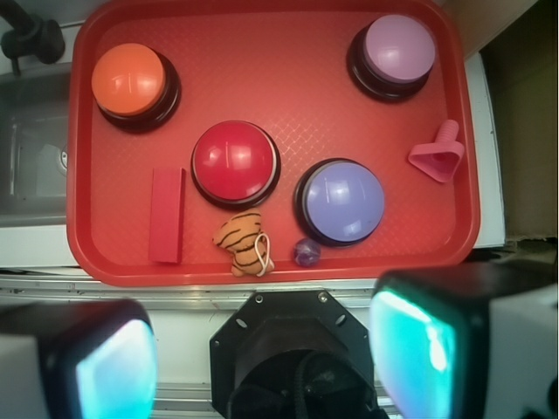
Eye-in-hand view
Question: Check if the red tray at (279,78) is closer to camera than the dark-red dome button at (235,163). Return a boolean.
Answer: false

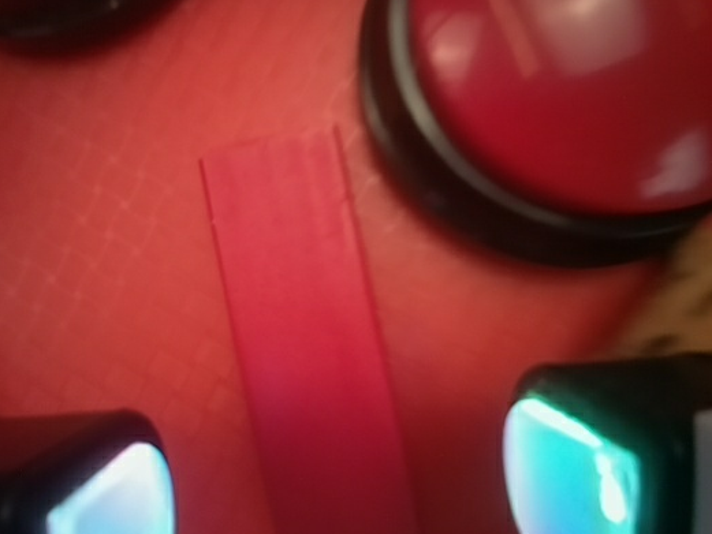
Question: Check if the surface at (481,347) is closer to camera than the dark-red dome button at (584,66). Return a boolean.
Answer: false

